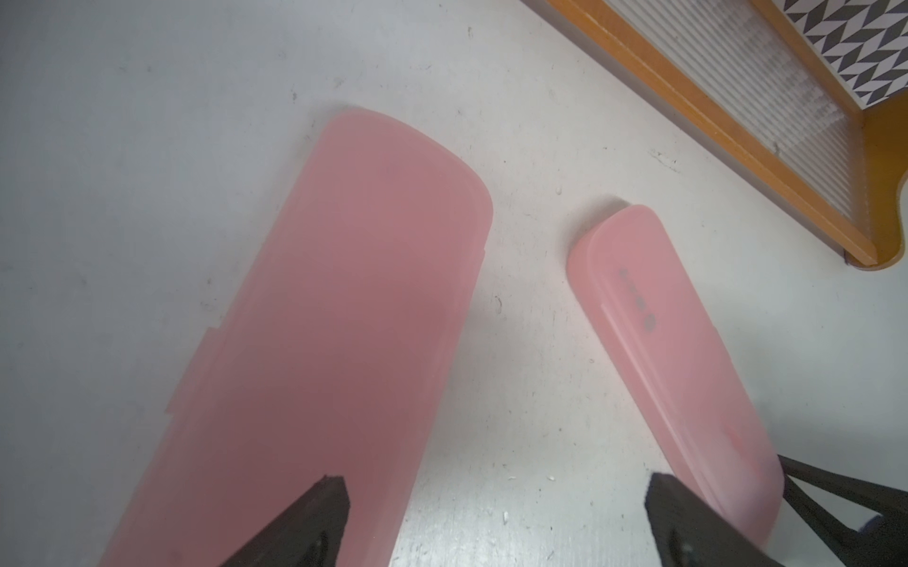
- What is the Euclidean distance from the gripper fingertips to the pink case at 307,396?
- 71 millimetres
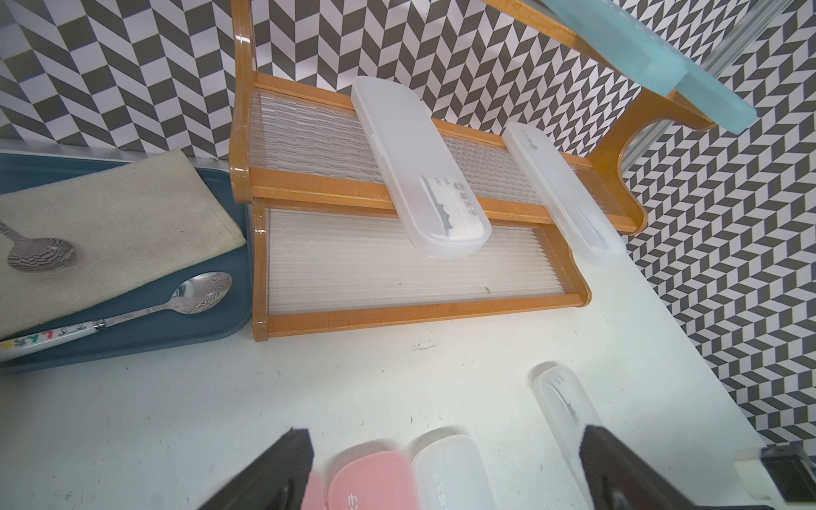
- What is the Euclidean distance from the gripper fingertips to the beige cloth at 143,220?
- 373 millimetres
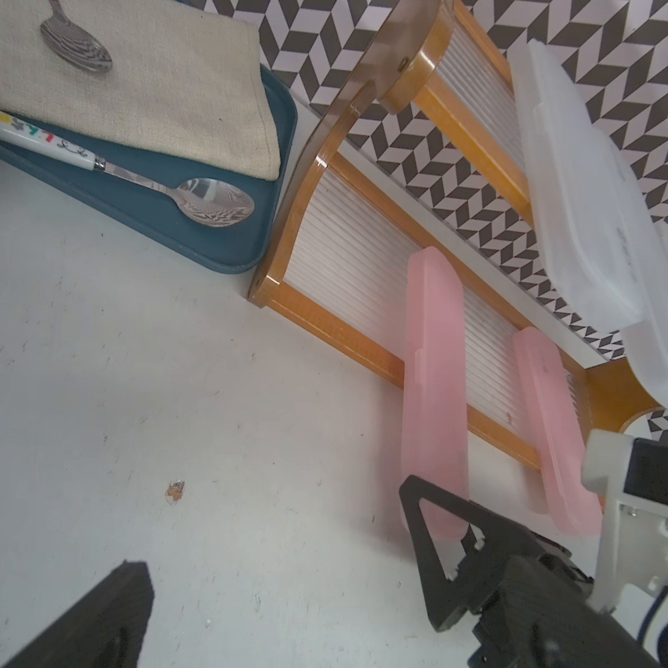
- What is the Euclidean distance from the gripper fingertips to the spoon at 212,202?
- 242 millimetres
